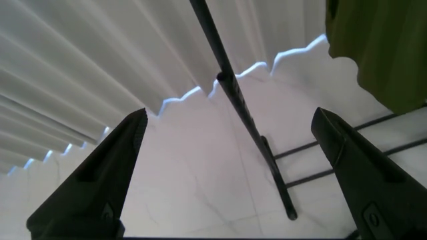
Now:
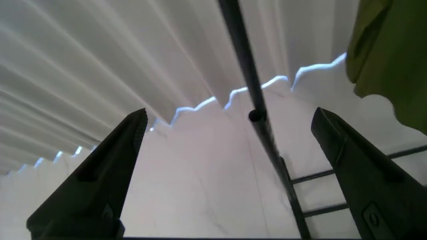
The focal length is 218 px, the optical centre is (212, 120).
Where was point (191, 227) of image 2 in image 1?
[183, 209]
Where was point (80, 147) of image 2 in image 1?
[70, 145]
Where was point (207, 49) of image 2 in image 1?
[188, 39]
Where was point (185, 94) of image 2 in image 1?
[171, 85]
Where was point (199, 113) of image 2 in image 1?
[185, 103]
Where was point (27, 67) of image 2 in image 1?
[13, 63]
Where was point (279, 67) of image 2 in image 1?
[257, 53]
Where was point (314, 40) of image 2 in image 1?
[288, 25]
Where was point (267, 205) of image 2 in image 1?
[253, 181]
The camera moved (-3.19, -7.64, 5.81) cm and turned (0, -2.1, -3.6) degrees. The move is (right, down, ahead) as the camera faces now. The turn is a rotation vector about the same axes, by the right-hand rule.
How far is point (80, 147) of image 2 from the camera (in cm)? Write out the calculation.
Match in image 1: (70, 145)
Lens distortion: small
Without the rotation = (70, 145) rotated by (0, 2.1, 3.6) degrees = (80, 136)
Disparity in y = 136 − 147 = -11 px
Pixels from centre = 136 − 120 = 16 px
Depth = (focal length × move down − pixels from centre × move ahead) / disparity = (218 × (-7.64) − 16 × 5.81) / (-11) = (-1665.52 − 92.96) / (-11) = -1758.48 / (-11) = 159.9 cm
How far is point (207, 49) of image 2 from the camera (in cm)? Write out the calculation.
Match in image 1: (188, 39)
Lens distortion: small
Without the rotation = (188, 39) rotated by (0, 2.1, 3.6) degrees = (201, 38)
Disparity in y = 38 − 49 = -11 px
Pixels from centre = 38 − 120 = -82 px
Depth = (focal length × move down − pixels from centre × move ahead) / disparity = (218 × (-7.64) − (-82) × 5.81) / (-11) = (-1665.52 − (-476.42)) / (-11) = -1189.1 / (-11) = 108.1 cm
